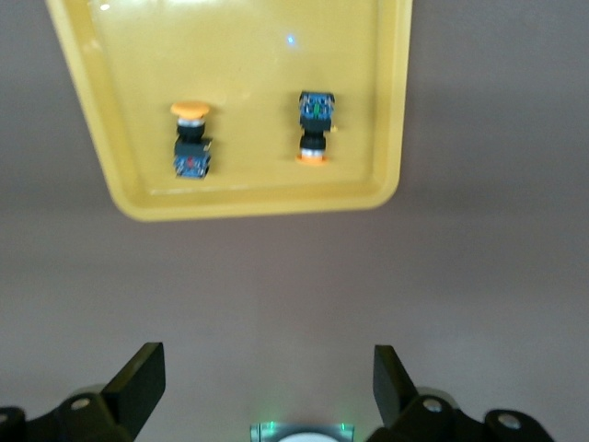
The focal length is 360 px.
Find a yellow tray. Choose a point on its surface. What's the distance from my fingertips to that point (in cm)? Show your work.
Where the fingertips would meet: at (273, 352), depth ≈ 16.4 cm
Yellow tray: at (249, 74), depth ≈ 37.9 cm
Forward = object depth - fingertip depth = 37.9 - 16.4 = 21.5 cm
Right of the fingertips ≈ -3.9 cm
Down from the fingertips ≈ -21.8 cm
Straight-line distance = √(forward² + right² + down²) = √(21.5² + (-3.9)² + (-21.8)²) = 30.9 cm
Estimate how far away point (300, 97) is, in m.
0.376
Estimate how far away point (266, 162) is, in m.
0.426
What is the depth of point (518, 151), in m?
0.419
